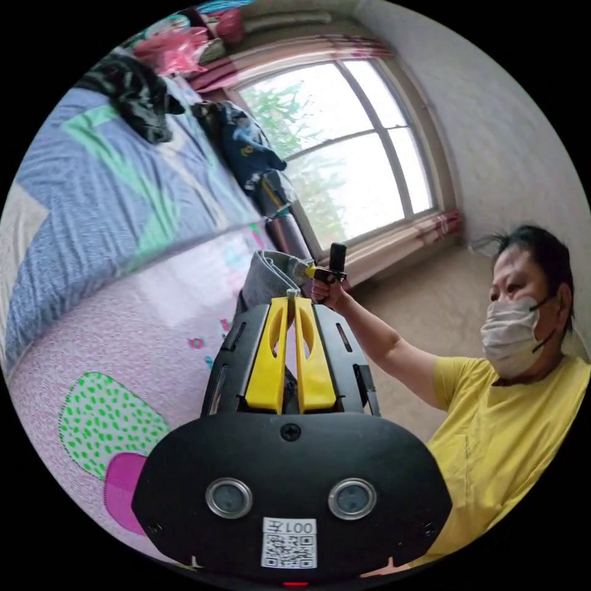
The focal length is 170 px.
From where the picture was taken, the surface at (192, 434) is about 0.04 metres away.
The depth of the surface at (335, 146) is 1.44 metres.
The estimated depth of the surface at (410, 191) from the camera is 1.62 metres.
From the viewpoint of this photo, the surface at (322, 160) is 1.54 metres away.
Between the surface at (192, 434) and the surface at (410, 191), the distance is 2.54 metres.
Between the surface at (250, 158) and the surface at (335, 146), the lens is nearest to the surface at (250, 158).
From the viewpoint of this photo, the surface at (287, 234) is 1.32 metres away.
